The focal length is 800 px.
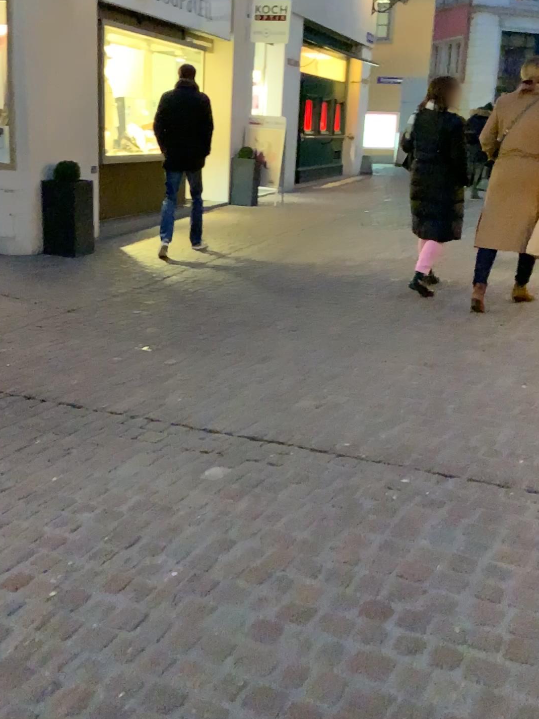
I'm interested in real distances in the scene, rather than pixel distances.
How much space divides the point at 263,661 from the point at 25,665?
0.57 meters

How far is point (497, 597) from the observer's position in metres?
2.20

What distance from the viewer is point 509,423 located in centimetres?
341

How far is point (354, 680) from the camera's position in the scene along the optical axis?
6.23 feet

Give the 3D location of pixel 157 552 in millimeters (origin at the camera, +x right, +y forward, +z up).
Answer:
(-339, 2449, -582)

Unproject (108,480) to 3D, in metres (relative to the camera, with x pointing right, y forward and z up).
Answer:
(-0.59, 2.94, -0.44)

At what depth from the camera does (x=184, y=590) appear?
2.25 metres

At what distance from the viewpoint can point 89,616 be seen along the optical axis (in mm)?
2145

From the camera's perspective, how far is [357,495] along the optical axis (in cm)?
281

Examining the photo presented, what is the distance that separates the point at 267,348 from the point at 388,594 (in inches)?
98.0

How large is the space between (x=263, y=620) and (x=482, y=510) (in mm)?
927

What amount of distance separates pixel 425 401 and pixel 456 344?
3.25ft

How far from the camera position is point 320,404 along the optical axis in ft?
12.1

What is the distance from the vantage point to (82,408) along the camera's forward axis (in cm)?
366

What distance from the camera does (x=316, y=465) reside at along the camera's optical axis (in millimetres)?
3056

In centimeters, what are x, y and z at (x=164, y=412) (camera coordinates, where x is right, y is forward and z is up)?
(-47, 361, -24)
